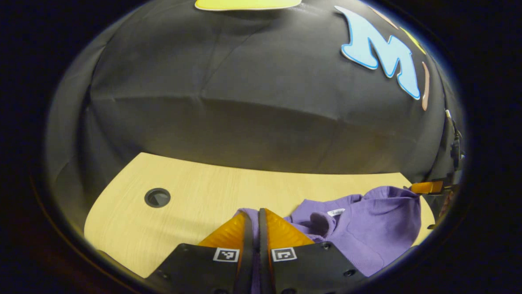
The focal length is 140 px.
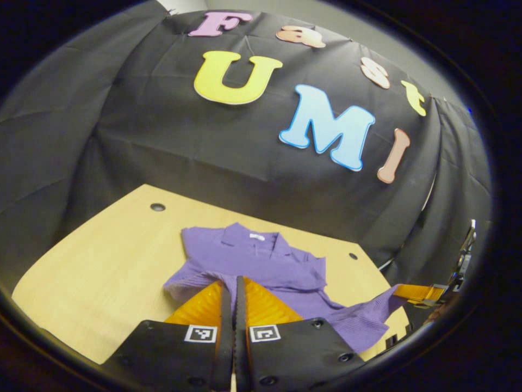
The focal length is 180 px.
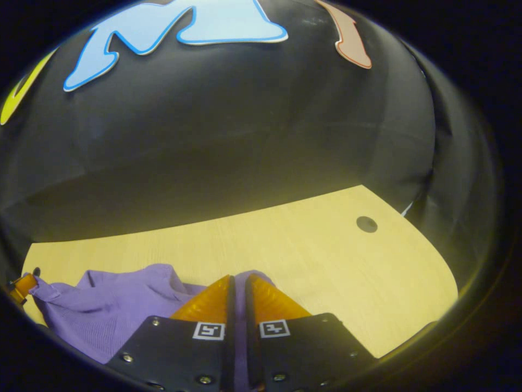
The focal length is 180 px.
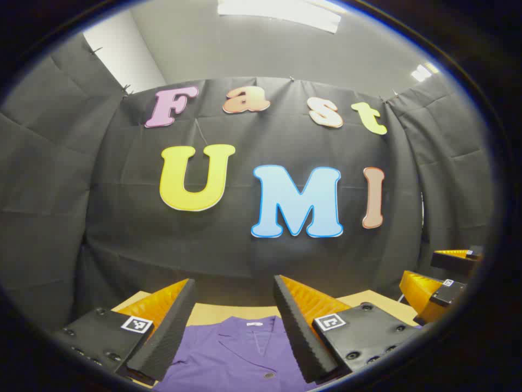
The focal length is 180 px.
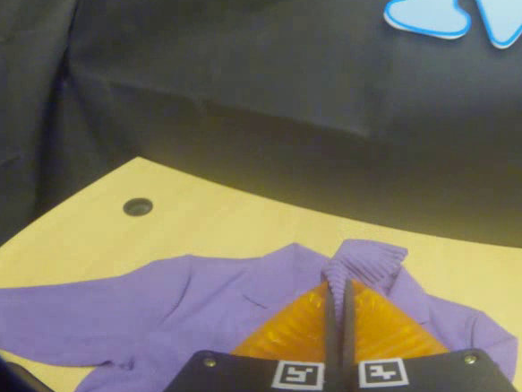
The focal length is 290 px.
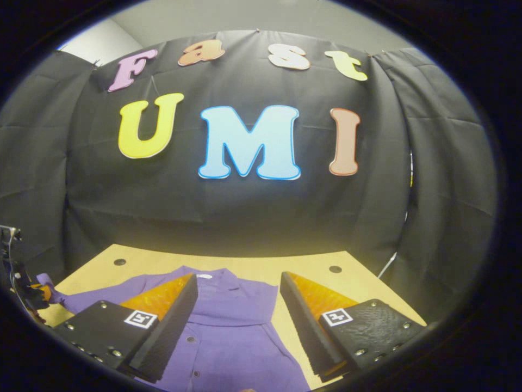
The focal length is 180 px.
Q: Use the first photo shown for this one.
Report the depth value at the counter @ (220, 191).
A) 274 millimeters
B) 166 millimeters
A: A)
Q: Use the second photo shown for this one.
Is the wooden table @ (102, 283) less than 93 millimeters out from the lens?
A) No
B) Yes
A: A)
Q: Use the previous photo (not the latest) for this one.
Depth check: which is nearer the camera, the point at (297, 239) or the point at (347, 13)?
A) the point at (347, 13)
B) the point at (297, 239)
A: A)
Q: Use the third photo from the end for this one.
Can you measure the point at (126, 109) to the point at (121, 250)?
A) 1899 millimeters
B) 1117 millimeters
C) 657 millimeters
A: B)
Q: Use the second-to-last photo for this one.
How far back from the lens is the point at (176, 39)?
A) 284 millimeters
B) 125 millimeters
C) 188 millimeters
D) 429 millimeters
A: D)
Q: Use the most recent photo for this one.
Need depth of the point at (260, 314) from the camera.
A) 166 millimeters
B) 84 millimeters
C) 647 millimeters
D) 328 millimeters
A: D)
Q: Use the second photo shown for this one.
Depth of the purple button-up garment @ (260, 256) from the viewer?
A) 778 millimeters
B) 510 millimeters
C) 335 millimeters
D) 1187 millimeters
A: B)
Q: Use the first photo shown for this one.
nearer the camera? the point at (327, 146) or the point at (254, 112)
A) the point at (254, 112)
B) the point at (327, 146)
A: A)
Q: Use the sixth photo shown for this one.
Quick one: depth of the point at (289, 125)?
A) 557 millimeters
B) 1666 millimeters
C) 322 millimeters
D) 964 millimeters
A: A)
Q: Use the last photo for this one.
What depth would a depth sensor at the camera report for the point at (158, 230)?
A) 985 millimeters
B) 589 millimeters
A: B)
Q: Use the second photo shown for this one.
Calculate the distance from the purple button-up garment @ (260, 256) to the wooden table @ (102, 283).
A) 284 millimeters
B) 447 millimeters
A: B)
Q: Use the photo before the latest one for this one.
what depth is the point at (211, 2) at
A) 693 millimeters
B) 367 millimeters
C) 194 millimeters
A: B)
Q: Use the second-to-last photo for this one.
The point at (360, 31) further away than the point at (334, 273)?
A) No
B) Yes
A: B)
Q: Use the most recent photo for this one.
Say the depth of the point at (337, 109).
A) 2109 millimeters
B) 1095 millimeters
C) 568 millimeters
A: C)
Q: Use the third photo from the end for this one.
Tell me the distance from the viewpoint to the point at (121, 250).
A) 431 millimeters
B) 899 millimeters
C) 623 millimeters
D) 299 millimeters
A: C)
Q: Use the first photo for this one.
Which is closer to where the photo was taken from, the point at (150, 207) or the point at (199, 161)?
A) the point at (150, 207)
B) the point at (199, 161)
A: A)
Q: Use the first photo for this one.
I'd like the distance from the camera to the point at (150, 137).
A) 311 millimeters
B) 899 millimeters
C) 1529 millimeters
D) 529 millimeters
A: A)
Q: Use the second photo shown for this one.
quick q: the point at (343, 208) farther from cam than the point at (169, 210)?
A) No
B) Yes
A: B)
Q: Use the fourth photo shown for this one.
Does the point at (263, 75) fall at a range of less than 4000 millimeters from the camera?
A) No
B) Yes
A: B)
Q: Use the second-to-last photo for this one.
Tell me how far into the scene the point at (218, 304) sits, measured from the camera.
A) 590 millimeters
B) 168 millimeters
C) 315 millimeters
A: C)
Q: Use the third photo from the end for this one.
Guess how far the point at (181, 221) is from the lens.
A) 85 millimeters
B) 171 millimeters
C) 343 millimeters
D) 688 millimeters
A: D)
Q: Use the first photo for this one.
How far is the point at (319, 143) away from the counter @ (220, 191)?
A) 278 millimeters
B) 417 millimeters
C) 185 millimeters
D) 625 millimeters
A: A)
